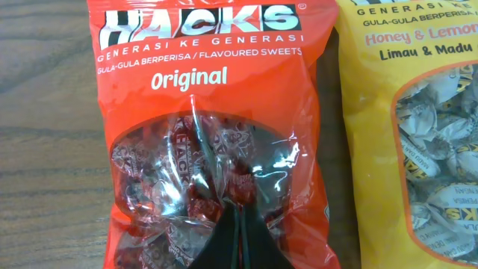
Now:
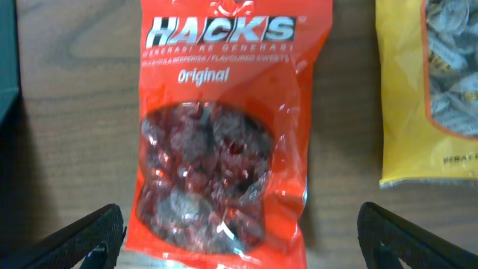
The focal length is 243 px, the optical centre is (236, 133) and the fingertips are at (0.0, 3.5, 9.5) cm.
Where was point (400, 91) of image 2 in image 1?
[378, 200]
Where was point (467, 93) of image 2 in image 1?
[449, 211]
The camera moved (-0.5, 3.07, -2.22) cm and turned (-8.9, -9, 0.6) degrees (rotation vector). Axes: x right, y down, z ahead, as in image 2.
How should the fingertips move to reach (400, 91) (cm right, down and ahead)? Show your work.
In image 1: (378, 200)
Lens distortion: small
Corrected for the turn = (378, 200) rotated by (8.9, 9, -0.6) degrees = (430, 164)
Disparity in y = 164 - 91 = 73 px
Pixels from centre = 164 - 133 = 31 px
Depth = (focal length * move down - pixels from centre * move ahead) / disparity = (243 * 3.07 - 31 * (-2.22)) / 73 = (746.01 - (-68.82)) / 73 = 814.83 / 73 = 11.2 cm
Right of the camera = (x - centre x) * depth / focal length = (400 - 236) * 11.2 / 243 = 7.6 cm
Down from the camera = (y - centre y) * depth / focal length = (91 - 133) * 11.2 / 243 = -1.9 cm
Offset = (right, down, depth) - fingertips = (7.6, -1.9, 11.2) - (0.0, 3.5, 9.5) = (7.6, -5.4, 1.7) cm
Between the fingers? no
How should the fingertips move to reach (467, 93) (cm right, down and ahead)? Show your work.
In image 1: (449, 211)
Lens distortion: small
Corrected for the turn = (449, 211) rotated by (8.9, 9, -0.6) degrees = (517, 178)
Disparity in y = 178 - 93 = 85 px
Pixels from centre = 178 - 133 = 45 px
Depth = (focal length * move down - pixels from centre * move ahead) / disparity = (243 * 3.07 - 45 * (-2.22)) / 85 = (746.01 - (-99.9)) / 85 = 845.91 / 85 = 10.0 cm
Right of the camera = (x - centre x) * depth / focal length = (467 - 236) * 10.0 / 243 = 9.5 cm
Down from the camera = (y - centre y) * depth / focal length = (93 - 133) * 10.0 / 243 = -1.6 cm
Offset = (right, down, depth) - fingertips = (9.5, -1.6, 10.0) - (0.0, 3.5, 9.5) = (9.5, -5.1, 0.5) cm
Between the fingers? no
